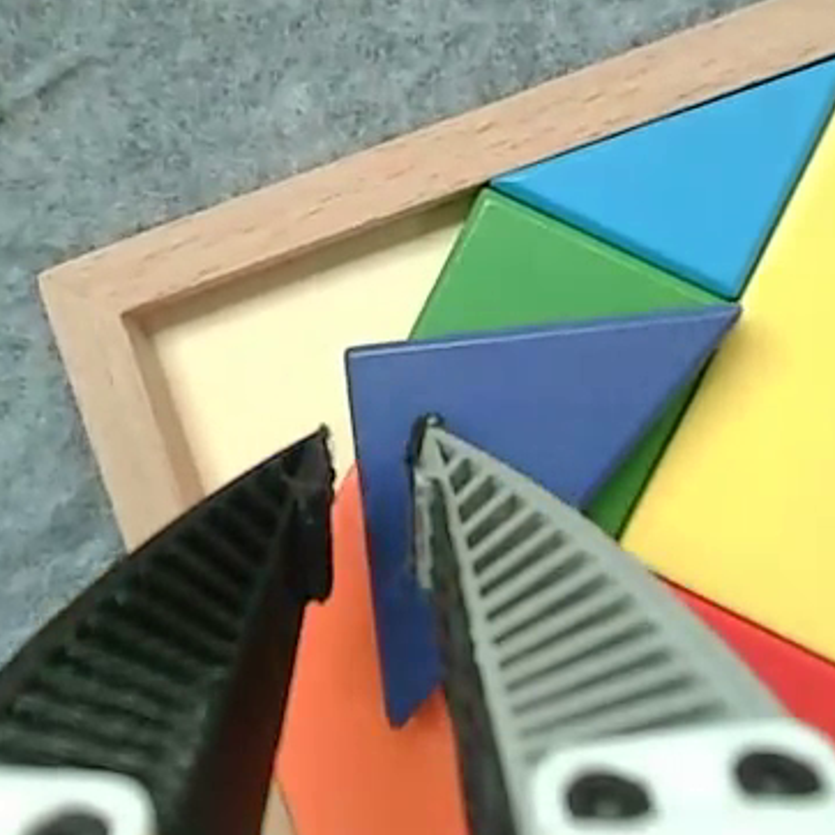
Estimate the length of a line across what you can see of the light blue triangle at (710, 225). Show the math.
True size ~ 2.4 cm
Edge pixels: (671, 116), (735, 295)
Size in pixels = sqrt((735 - 671)**2 + (295 - 116)**2) = 190 px
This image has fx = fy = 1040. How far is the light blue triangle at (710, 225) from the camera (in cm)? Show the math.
Depth = focal length * true size / size in pixels = 1040 * 2.4 / 190 = 13.1 cm
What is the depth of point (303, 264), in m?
0.146
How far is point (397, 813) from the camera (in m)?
0.136
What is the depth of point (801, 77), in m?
0.130
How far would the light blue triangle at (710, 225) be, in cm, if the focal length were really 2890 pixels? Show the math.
Depth = focal length * true size / size in pixels = 2890 * 2.4 / 190 = 36.5 cm
